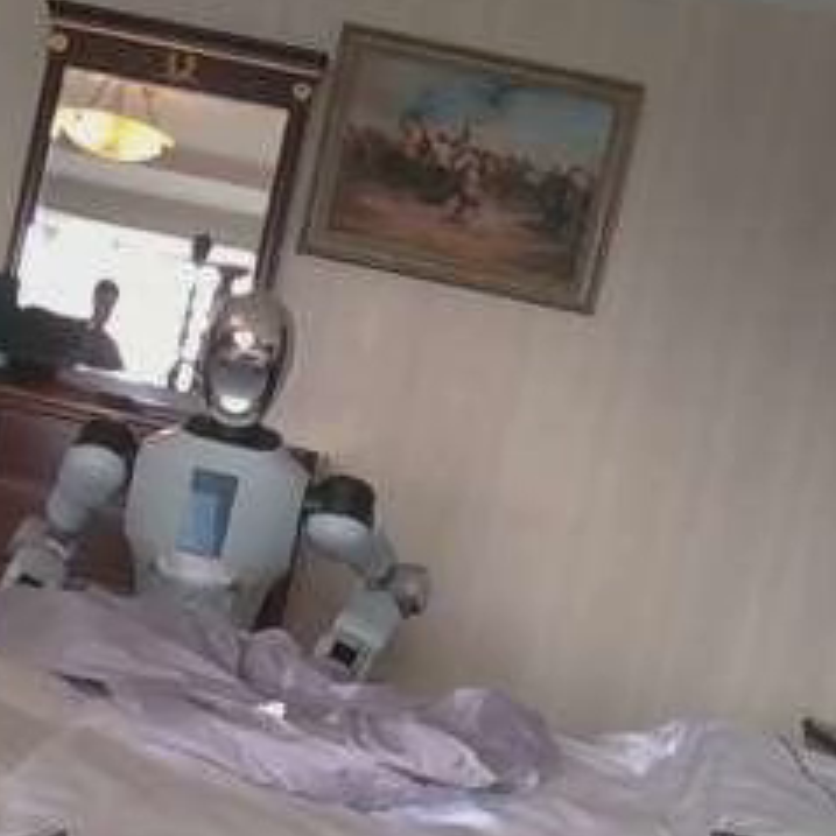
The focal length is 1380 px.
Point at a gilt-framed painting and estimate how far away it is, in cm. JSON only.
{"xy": [470, 166], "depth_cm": 361.7}
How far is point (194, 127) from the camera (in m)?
3.607
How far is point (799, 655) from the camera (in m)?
3.662
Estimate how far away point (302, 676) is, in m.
1.404
